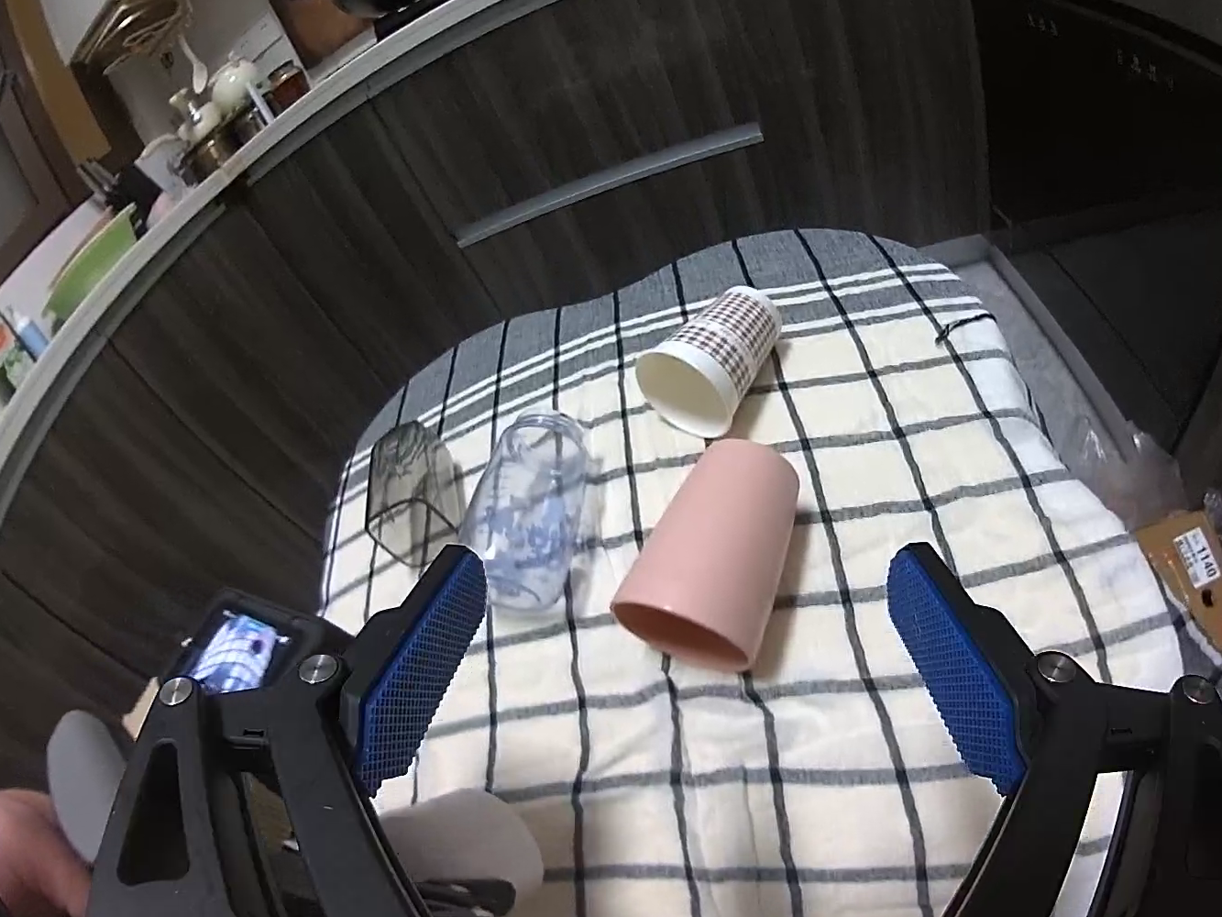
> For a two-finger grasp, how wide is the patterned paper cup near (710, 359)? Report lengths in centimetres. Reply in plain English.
Something like 6.0 centimetres.
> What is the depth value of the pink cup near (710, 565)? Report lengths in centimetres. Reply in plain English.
Its depth is about 24.4 centimetres.
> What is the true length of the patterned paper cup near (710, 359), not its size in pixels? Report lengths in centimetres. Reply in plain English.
About 10.9 centimetres.
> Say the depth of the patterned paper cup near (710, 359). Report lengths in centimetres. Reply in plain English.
Roughly 34.6 centimetres.
